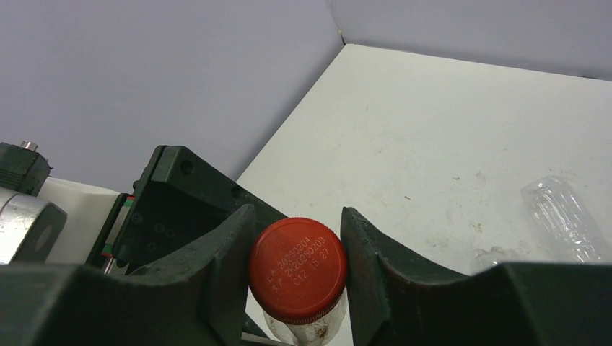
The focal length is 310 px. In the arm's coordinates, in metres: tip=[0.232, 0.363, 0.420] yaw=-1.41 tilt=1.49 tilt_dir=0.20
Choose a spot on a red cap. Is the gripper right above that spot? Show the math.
Red cap: at (298, 257)
Where the gripper would land: (418, 330)
Error right in the picture: about 0.007 m (as if seen from straight overhead; perspective puts the point's pixel left of the landing spot)
Error up in the picture: about -0.030 m (as if seen from straight overhead; perspective puts the point's pixel above the landing spot)
Picture right, in the arm's axes = (cos(yaw), sin(yaw)) = (cos(-1.41), sin(-1.41)) = (0.160, -0.987)
Picture up, in the arm's axes = (-sin(yaw), cos(yaw)) = (0.987, 0.160)
Move = error right * picture right + error up * picture up = 0.007 * (0.160, -0.987) + (-0.030) * (0.987, 0.160) = (-0.028, -0.012) m
New position = tip + move = (0.232, 0.363) + (-0.028, -0.012) = (0.204, 0.351) m
Distance to move = sqrt((-0.028)^2 + (-0.012)^2) = 0.030 m
Lined up (within 0.02 m)? 0.030 >= 0.02, so no
